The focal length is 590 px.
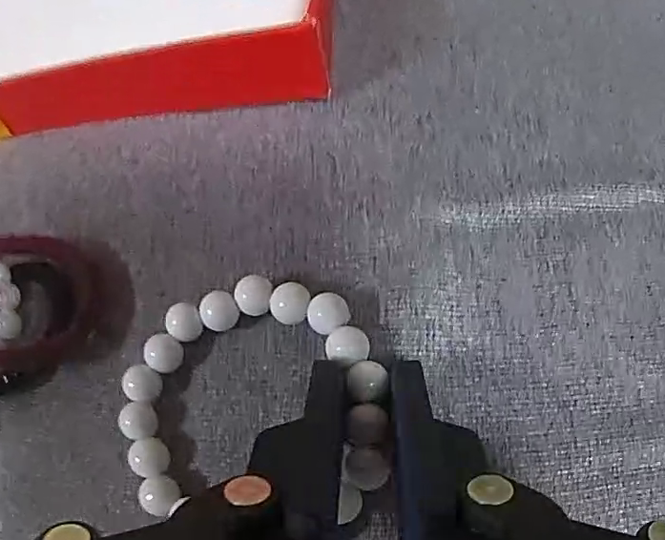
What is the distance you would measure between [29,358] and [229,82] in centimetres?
9.6

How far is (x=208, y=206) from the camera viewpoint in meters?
0.16

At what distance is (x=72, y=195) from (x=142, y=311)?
0.167ft

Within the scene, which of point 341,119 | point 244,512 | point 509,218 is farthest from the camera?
point 341,119

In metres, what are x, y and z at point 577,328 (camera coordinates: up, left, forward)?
(-0.015, -0.060, 0.135)

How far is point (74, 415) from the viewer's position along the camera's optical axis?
137 mm

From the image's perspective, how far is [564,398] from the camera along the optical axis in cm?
12.7

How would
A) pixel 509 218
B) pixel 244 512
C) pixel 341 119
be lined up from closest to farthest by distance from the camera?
1. pixel 244 512
2. pixel 509 218
3. pixel 341 119

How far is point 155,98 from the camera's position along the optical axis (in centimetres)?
17.2

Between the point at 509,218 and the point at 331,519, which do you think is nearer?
the point at 331,519

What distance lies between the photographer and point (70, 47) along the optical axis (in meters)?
0.20

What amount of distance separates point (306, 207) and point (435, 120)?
0.05 meters

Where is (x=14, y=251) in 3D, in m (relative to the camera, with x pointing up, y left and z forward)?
(0.004, 0.091, 0.151)

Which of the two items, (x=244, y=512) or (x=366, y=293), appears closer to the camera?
(x=244, y=512)

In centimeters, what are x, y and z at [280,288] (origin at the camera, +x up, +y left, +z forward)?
(-0.5, 1.3, 14.2)

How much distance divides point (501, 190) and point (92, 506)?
0.14 metres

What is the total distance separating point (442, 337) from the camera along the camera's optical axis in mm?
137

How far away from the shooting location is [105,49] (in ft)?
0.63

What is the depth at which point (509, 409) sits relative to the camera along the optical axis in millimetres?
128

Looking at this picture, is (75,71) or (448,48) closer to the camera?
(75,71)

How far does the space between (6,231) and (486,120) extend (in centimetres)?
15.4

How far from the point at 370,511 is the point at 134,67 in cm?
13.5

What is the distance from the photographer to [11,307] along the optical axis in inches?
5.66
